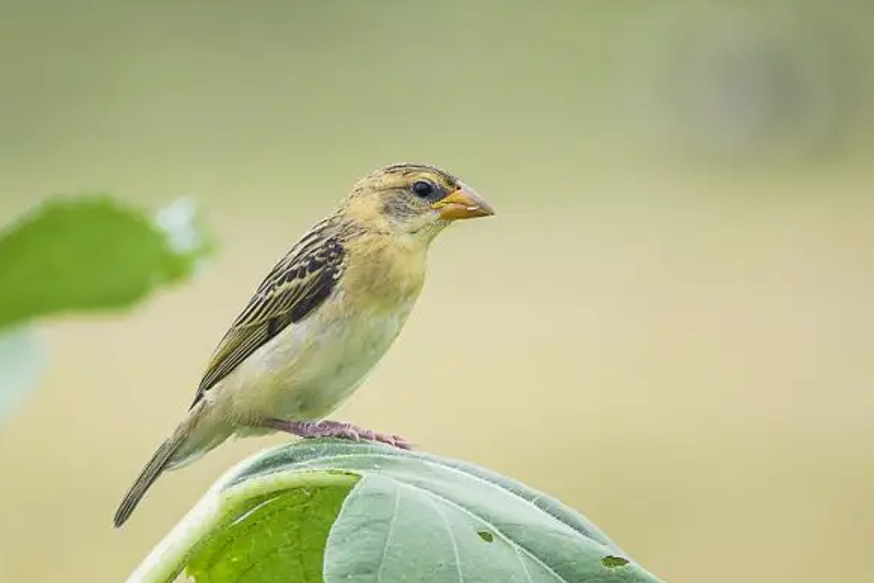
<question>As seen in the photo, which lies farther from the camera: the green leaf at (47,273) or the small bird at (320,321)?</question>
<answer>small bird</answer>
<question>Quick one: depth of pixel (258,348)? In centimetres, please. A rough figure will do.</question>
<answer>78</answer>
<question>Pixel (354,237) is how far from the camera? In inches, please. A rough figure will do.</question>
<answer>32</answer>
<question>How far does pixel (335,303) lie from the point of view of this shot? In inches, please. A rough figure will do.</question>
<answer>31</answer>
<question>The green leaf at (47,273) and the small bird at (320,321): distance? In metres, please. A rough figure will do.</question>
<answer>0.14</answer>
